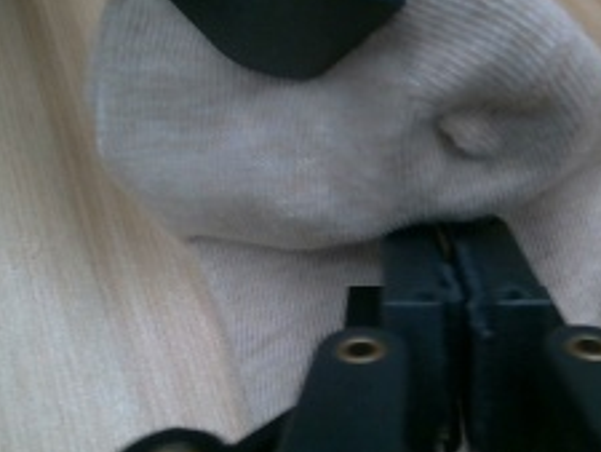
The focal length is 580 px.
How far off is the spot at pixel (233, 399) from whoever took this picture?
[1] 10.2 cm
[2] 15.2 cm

1

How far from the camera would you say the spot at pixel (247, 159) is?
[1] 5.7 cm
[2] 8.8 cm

2

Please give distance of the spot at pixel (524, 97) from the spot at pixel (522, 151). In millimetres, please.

10 mm.

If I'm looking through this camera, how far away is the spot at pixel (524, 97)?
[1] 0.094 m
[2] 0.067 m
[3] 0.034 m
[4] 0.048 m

2

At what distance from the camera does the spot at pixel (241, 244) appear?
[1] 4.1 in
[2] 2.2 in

1

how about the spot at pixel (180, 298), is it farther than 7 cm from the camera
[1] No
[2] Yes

2

